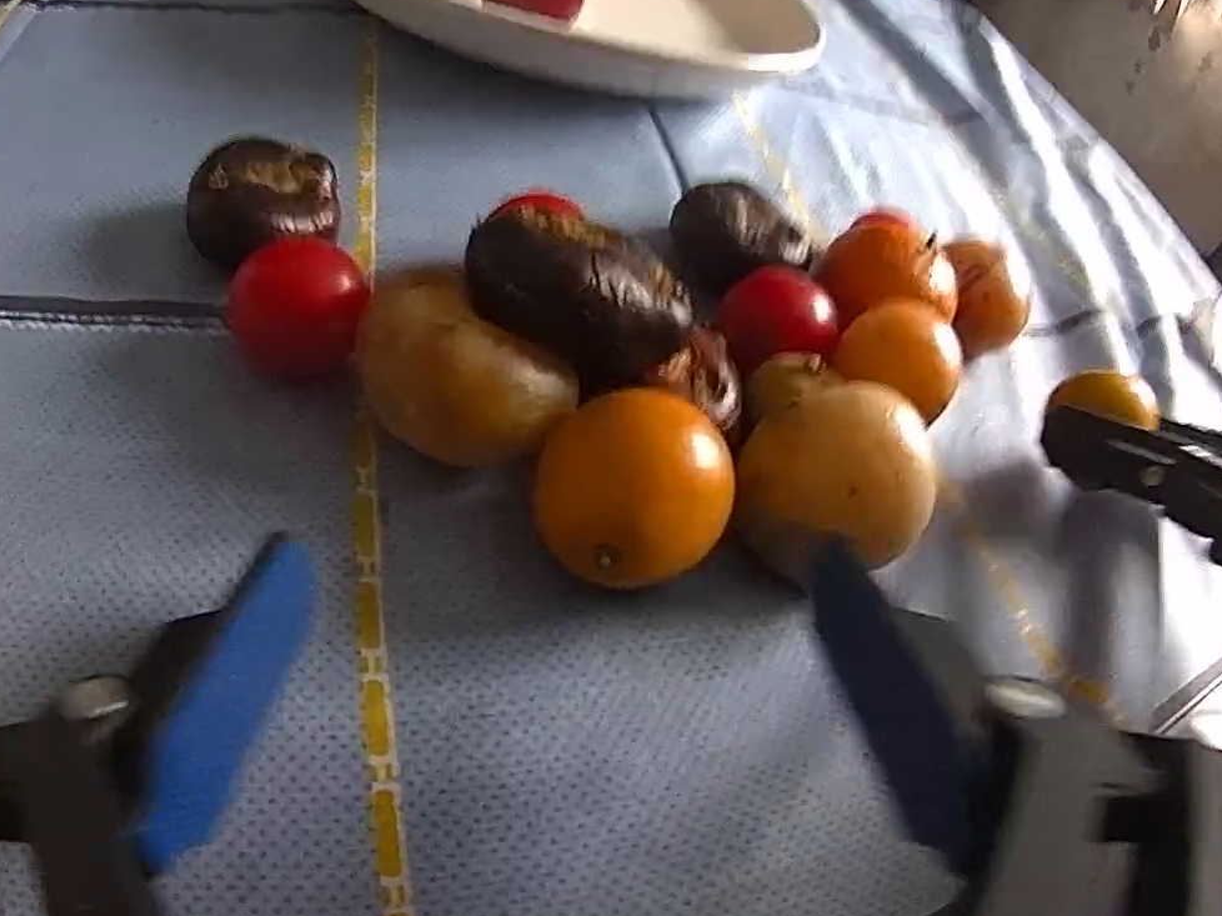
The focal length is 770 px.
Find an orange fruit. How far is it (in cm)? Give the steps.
Pixel: (634, 479)
Edge pixels: (532, 487), (734, 487)
Size in pixels = 734 − 532 = 202 px
Actual size ≈ 3.7 cm
Distance = focal length × actual size ÷ size in pixels = 770 × 3.7 ÷ 202 = 14.1 cm
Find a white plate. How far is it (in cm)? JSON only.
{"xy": [682, 15], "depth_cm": 36.6}
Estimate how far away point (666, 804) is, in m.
0.118
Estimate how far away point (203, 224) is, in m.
0.171
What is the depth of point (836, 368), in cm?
18.7
